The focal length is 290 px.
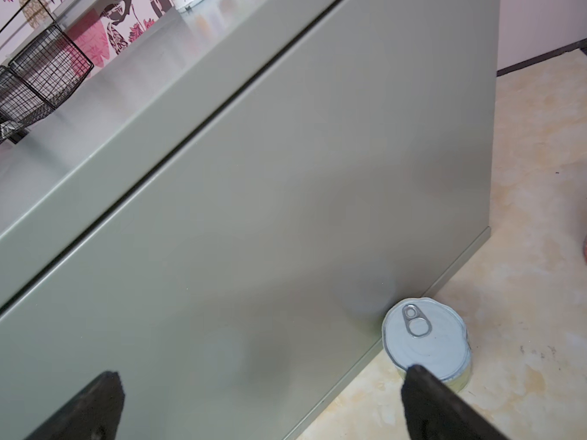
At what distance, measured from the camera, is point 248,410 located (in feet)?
0.839

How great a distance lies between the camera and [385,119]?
189 mm

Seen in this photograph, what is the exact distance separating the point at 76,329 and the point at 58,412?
0.075 meters

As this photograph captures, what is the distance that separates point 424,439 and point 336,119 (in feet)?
0.448

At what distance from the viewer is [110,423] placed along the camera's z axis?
0.083 meters

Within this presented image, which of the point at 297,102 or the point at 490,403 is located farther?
the point at 490,403

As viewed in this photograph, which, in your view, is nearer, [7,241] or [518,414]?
[7,241]

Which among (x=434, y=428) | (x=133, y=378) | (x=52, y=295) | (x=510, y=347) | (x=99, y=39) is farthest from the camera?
(x=99, y=39)

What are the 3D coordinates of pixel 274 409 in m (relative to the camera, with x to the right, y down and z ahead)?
(-0.020, 0.171, 0.283)

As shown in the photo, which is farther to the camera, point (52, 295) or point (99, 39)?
point (99, 39)

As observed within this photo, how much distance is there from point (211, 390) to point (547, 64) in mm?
645

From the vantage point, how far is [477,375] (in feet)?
1.030

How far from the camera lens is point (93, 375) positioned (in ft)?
0.481

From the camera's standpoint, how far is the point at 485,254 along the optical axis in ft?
1.232

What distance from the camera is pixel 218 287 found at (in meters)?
0.170

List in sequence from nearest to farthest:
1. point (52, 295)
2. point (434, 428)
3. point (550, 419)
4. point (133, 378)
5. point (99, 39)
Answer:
point (434, 428)
point (52, 295)
point (133, 378)
point (550, 419)
point (99, 39)

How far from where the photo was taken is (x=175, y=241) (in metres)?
0.141

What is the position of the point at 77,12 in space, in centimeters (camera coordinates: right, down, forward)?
(-39.4, -35.6, 48.3)

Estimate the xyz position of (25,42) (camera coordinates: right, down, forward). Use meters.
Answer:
(-0.542, -0.338, 0.524)

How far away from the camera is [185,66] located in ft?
0.368

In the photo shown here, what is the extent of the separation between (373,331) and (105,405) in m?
0.295

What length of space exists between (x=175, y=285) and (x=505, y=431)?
0.318 meters

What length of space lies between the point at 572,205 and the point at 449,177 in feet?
0.682
